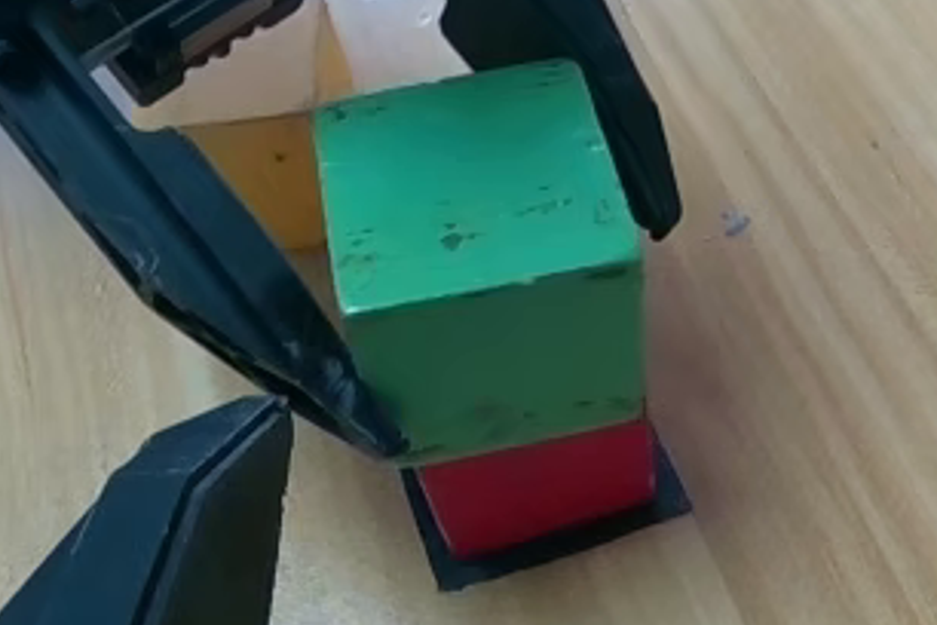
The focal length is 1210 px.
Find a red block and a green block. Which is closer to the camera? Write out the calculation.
Red block: at (500, 500), depth ≈ 21.7 cm
Green block: at (479, 225), depth ≈ 16.6 cm
Depths: 16.6 < 21.7
Closer: green block
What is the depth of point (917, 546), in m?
0.218
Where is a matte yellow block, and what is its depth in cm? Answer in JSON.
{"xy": [249, 105], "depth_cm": 24.9}
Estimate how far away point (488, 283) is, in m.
0.161
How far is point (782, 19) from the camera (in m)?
0.300
